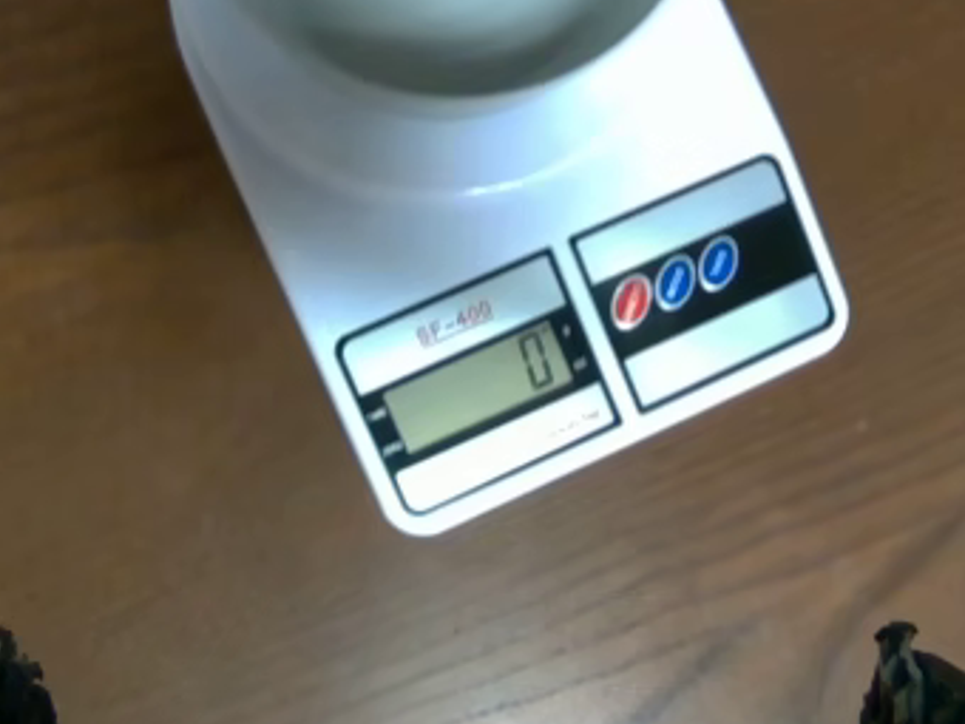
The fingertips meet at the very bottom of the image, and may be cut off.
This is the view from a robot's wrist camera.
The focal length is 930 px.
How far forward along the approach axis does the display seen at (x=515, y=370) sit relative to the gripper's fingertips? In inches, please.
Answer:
6.6 in in the pointing direction.
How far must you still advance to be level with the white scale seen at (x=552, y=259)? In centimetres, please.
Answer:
About 18.1 cm.
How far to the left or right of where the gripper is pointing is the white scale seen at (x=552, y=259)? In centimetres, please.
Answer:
2.6 cm right, roughly.
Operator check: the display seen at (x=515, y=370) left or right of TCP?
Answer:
The display seen at (x=515, y=370)? right.
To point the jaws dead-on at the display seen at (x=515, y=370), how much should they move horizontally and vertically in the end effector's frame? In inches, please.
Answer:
Move the gripper 0.6 in right and 1.7 in down.
